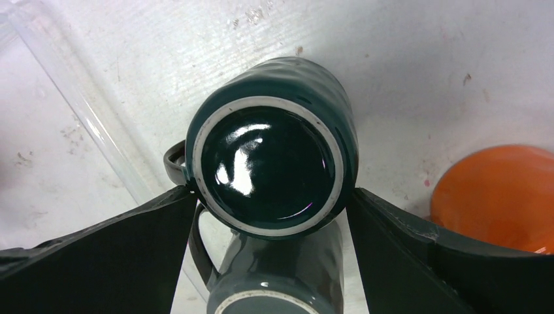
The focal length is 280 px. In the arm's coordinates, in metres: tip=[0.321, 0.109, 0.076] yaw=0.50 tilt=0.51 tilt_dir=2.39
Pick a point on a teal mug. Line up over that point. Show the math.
Teal mug: pixel (268, 154)
Going straight down, the gripper lands at: (269, 191)
Offset right in the image ≈ 0.003 m
Offset up in the image ≈ 0.029 m
Image right, in the arm's axes = (cos(yaw), sin(yaw)) = (cos(0.50), sin(0.50)) = (0.878, 0.479)
Image up, in the arm's axes = (-sin(yaw), cos(yaw)) = (-0.479, 0.878)
Move = offset right * image right + offset up * image up = 0.003 * (0.878, 0.479) + 0.029 * (-0.479, 0.878) = (-0.011, 0.027) m
New position = tip + move = (0.321, 0.109) + (-0.011, 0.027) = (0.310, 0.136) m
Distance to move = sqrt((-0.011)^2 + 0.027^2) = 0.029 m
Lined up before the move (within 0.02 m)? 0.029 >= 0.02, so no
